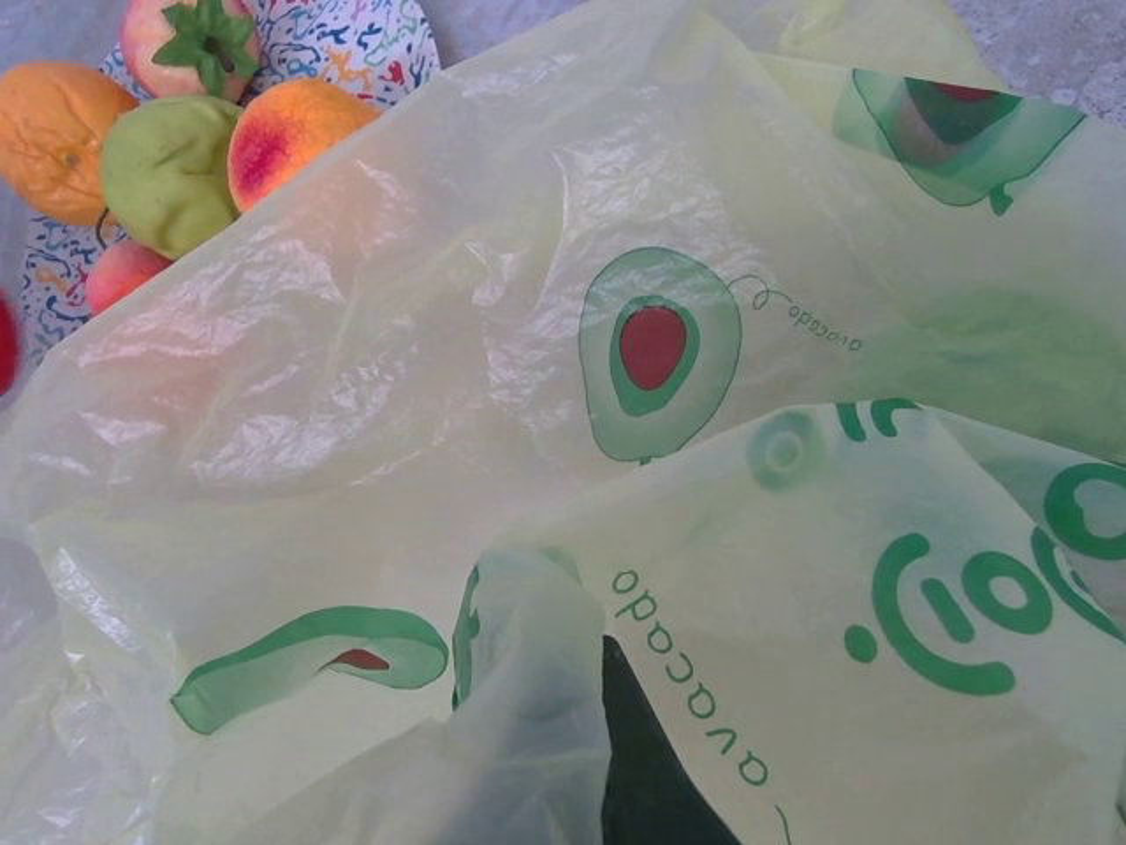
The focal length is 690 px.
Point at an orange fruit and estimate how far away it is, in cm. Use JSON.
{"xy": [60, 106], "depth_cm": 28.9}
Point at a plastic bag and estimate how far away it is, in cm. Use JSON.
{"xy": [264, 467], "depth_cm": 20.3}
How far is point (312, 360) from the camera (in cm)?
20.6
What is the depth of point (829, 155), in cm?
18.8
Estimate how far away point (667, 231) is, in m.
0.201
